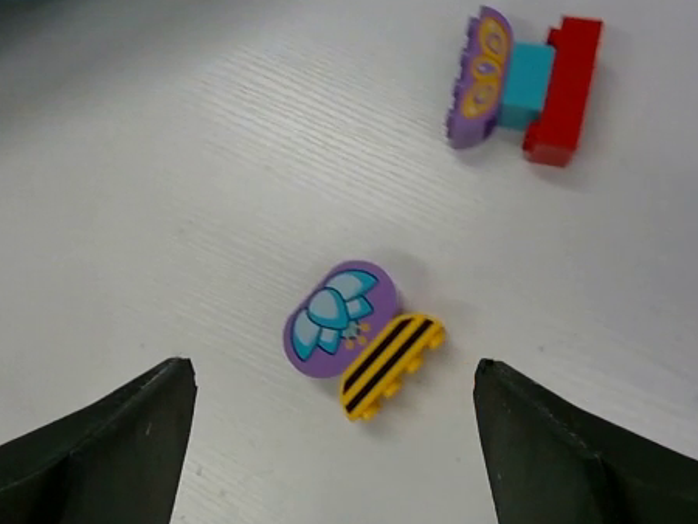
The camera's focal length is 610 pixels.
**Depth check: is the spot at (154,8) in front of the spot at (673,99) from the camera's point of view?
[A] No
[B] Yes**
[A] No

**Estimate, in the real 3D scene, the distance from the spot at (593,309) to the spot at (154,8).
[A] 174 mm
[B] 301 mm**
[B] 301 mm

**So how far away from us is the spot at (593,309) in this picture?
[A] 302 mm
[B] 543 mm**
[A] 302 mm

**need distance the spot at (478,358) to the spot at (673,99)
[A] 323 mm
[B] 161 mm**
[B] 161 mm

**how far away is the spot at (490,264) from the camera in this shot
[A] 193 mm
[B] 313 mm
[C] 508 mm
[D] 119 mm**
[B] 313 mm

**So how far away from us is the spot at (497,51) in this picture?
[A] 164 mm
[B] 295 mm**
[B] 295 mm

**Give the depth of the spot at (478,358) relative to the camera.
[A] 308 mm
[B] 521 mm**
[A] 308 mm

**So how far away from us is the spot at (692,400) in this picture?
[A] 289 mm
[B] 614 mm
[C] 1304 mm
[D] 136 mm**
[A] 289 mm

